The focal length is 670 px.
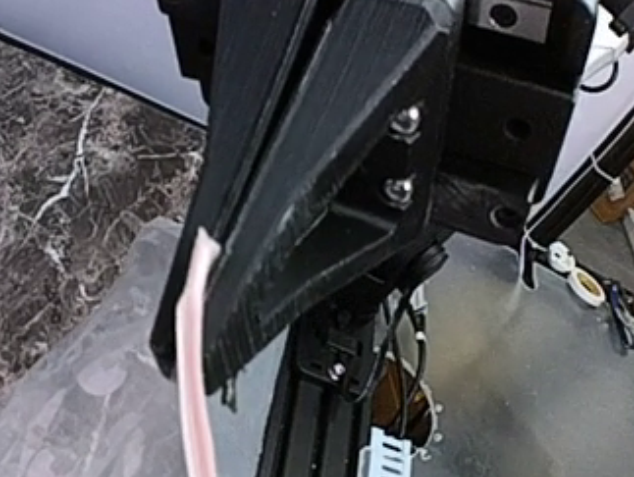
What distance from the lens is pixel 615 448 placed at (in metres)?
0.68

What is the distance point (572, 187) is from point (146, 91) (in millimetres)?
503

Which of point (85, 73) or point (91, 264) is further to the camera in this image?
point (85, 73)

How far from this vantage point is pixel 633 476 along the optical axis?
662 millimetres

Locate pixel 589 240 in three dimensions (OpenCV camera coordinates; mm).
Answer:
(1185, 17, 2766)

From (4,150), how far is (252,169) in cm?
48.4

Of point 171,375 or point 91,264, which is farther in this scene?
point 91,264

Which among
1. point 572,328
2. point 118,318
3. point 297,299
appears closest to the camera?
point 297,299

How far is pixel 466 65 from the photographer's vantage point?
0.14 m

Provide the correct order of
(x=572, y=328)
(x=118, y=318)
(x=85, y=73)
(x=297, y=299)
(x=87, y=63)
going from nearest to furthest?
(x=297, y=299)
(x=118, y=318)
(x=85, y=73)
(x=87, y=63)
(x=572, y=328)

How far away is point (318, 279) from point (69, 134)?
0.50 m

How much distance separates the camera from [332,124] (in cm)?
11.6

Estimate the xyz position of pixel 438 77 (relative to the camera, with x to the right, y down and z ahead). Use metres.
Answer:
(0.024, -0.031, 0.128)

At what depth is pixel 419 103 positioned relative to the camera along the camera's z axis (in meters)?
0.13

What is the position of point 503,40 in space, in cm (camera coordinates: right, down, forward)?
(4.1, -4.2, 13.8)

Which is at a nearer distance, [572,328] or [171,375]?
[171,375]

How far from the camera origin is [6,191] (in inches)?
19.73

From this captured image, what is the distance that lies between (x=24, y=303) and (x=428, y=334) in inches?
14.61

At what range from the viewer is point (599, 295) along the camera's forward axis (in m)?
0.84

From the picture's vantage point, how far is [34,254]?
0.48 meters

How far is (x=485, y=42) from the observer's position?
0.14 meters

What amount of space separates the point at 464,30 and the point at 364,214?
0.05 meters

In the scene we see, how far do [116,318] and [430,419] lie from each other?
0.924 feet
